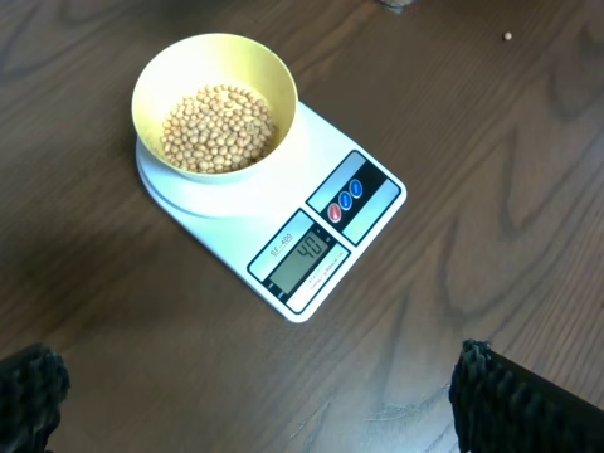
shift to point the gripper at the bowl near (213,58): left: 3.9 cm; up: 5.0 cm
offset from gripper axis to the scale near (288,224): right: 2.1 cm; down: 7.0 cm
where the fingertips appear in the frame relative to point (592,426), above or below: above
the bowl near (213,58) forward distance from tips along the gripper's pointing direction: 27.5 cm
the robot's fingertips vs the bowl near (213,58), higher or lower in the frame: lower
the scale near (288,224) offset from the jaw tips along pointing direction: 22.4 cm
